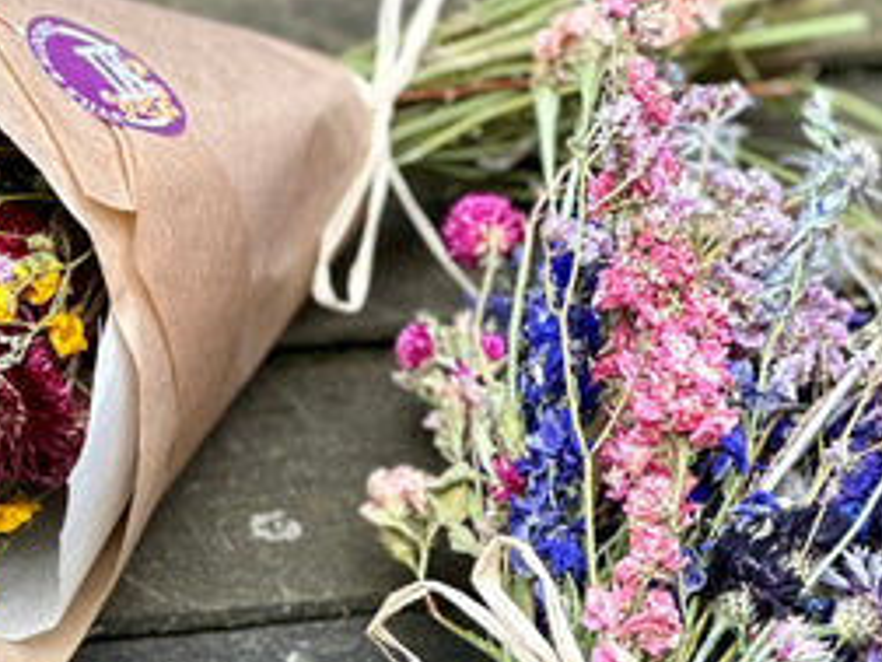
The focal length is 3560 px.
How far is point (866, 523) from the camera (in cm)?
89.0
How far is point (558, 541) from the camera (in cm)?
88.8
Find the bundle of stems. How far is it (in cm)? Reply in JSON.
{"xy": [673, 611], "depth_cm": 86.3}
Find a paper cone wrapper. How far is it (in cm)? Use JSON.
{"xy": [120, 162], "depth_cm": 89.9}
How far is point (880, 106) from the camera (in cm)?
112.2
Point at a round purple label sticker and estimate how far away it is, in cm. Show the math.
Position in the image: (103, 78)
Edge pixels: (29, 26), (180, 127)
Size in pixels = √((180 - 29)² + (127 - 26)²) = 182 px
Actual size ≈ 4.7 cm
Distance from the camera = focal length × actual size / size in pixels = 3560 × 4.7 / 182 = 91.9 cm
